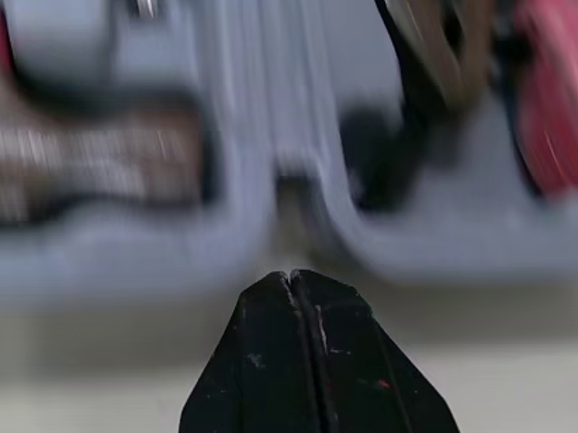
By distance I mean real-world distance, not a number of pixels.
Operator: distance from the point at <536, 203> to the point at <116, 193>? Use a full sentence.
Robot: The estimated distance from the point at <116, 193> to the point at <536, 203> is 3.2 inches.
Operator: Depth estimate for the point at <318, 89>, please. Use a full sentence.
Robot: The point at <318, 89> has a depth from the camera of 3.9 inches.
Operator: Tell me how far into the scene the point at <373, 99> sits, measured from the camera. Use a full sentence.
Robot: Measured from the camera, the point at <373, 99> is 4.1 inches away.
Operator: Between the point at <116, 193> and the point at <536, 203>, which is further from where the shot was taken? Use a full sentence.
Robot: Of the two, the point at <536, 203> and the point at <116, 193>, the farther is the point at <536, 203>.
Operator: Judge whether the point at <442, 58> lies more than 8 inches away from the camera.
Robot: no
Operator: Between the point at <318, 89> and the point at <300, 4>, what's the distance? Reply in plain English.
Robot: Straight-line distance, the point at <318, 89> to the point at <300, 4>: 0.6 inches.
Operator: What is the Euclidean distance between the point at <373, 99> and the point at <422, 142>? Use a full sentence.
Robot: The point at <422, 142> lies at a distance from the point at <373, 99> of about 0.5 inches.
